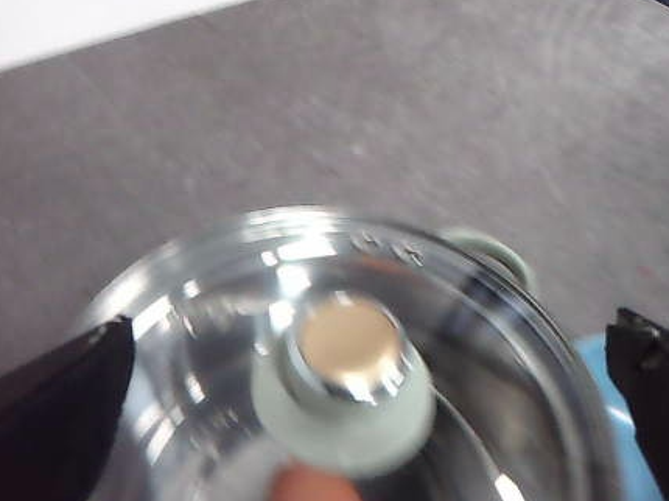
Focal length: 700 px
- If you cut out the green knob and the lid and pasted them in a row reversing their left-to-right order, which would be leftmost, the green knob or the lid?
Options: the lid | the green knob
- the lid
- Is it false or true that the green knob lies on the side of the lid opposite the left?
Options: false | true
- false
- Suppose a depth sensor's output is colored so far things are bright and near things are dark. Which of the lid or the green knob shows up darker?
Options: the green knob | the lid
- the green knob
